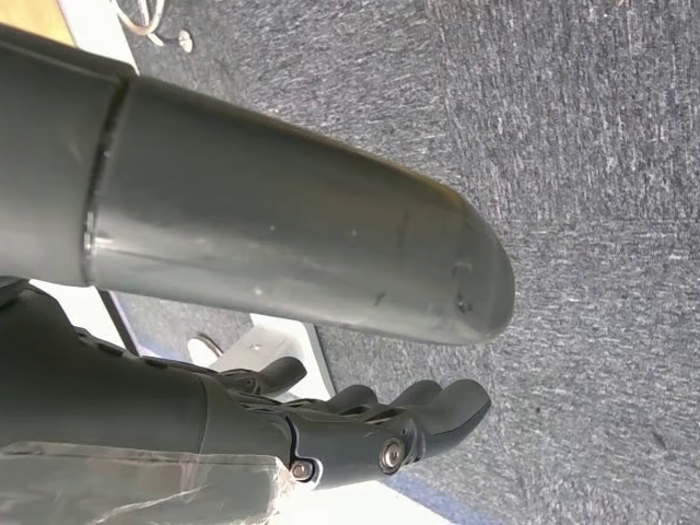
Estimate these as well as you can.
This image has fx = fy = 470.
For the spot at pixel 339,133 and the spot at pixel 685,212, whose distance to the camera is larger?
spot at pixel 339,133
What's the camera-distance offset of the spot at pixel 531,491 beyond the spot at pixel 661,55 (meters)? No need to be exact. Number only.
0.49
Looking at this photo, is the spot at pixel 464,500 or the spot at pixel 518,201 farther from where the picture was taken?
spot at pixel 464,500
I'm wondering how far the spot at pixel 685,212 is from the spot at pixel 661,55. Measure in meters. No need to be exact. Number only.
0.20
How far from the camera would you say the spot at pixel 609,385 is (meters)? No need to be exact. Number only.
0.78
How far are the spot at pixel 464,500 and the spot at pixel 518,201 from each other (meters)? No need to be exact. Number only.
0.87
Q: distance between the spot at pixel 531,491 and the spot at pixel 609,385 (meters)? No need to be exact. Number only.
0.39
